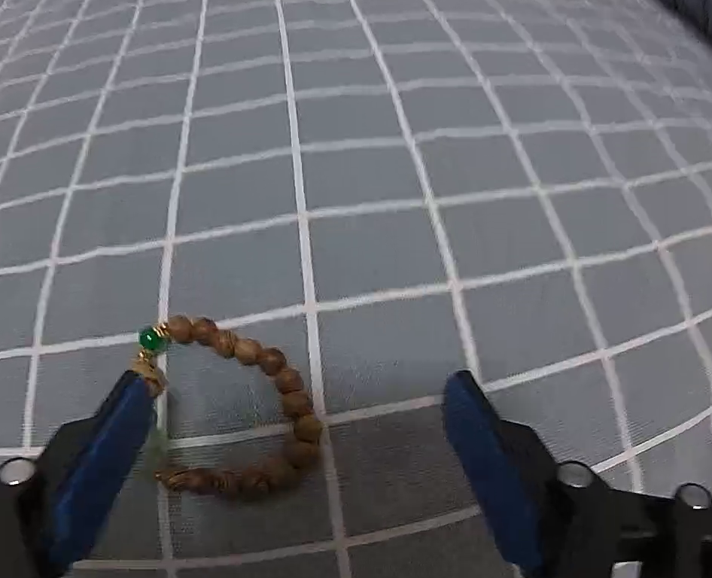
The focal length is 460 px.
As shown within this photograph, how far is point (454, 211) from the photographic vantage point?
0.169m

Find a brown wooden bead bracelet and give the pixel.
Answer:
(249, 411)

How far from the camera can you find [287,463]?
12.0cm

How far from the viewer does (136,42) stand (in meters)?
0.225

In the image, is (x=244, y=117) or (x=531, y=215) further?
(x=244, y=117)

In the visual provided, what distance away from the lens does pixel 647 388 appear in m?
0.137

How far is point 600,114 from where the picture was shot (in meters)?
0.206

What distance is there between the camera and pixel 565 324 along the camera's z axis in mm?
147

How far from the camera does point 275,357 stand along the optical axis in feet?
0.437

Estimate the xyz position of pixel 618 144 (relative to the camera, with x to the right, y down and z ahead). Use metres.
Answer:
(0.132, -0.068, 0.195)

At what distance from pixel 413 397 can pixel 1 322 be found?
0.147m

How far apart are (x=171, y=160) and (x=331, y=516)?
14.8 centimetres

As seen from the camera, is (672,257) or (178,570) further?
(672,257)

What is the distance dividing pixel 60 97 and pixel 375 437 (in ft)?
0.753

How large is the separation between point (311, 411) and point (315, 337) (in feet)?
0.078

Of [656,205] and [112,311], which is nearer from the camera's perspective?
[112,311]

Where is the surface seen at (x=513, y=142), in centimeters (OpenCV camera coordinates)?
(7.1, -6.3, 19.0)

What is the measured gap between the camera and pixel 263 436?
0.408ft
